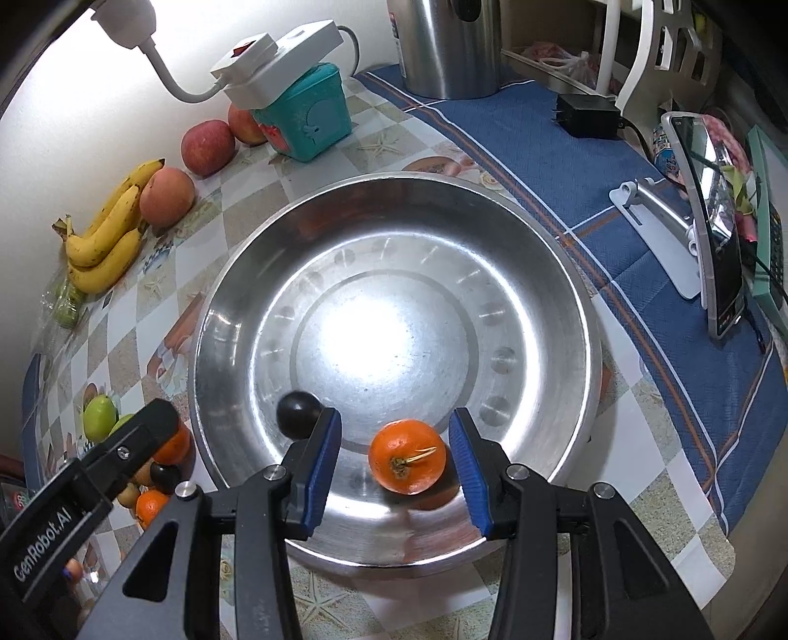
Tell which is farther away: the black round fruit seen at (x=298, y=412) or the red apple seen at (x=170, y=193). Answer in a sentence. Comparing the red apple seen at (x=170, y=193) and the black round fruit seen at (x=298, y=412), the more distant object is the red apple.
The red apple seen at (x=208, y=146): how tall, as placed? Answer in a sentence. The red apple seen at (x=208, y=146) stands 6 cm high.
